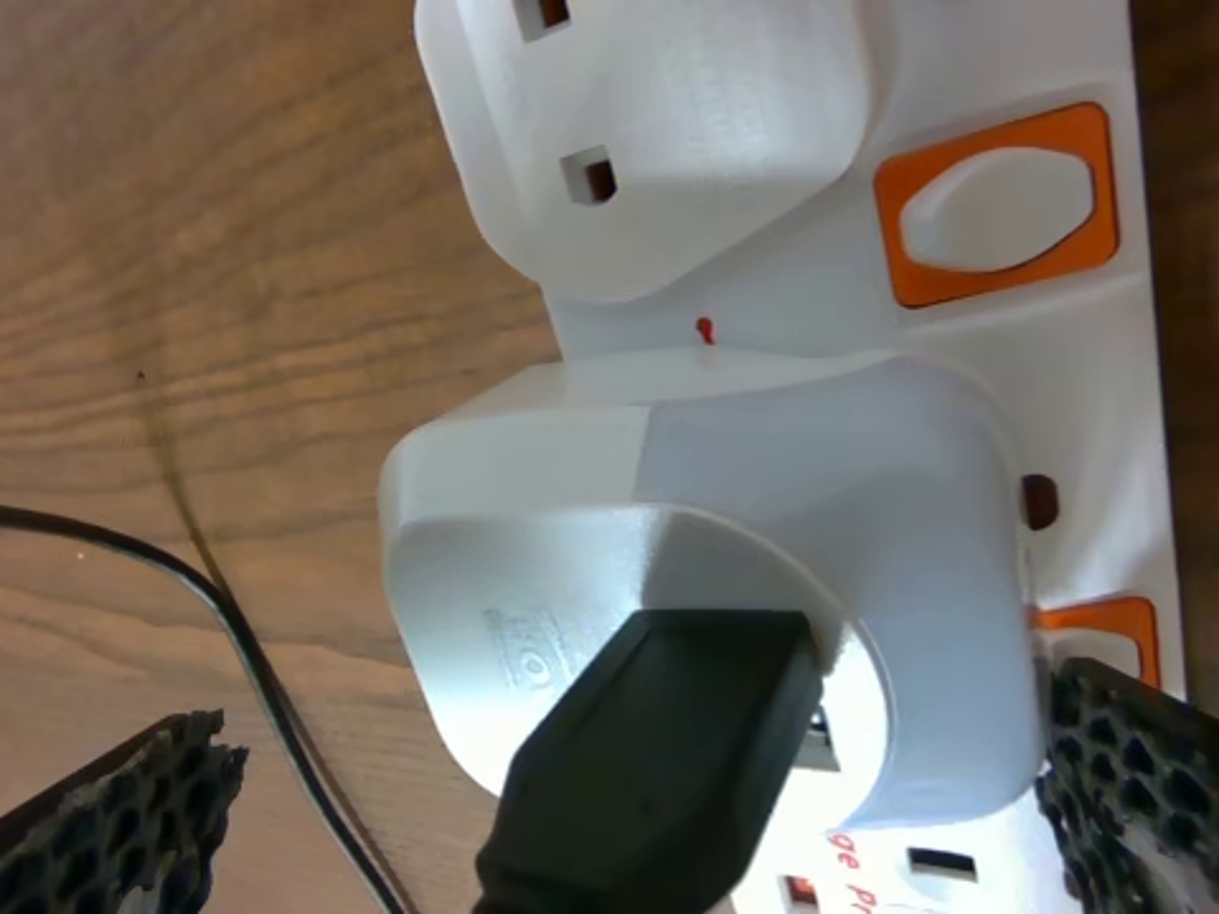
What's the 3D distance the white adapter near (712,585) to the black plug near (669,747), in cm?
~1.8 centimeters
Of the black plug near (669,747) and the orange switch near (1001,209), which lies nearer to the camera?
the black plug
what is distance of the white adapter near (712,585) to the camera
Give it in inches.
~2.7 inches
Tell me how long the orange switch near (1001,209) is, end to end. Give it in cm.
~2.1 centimeters
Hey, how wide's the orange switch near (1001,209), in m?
~0.015 meters
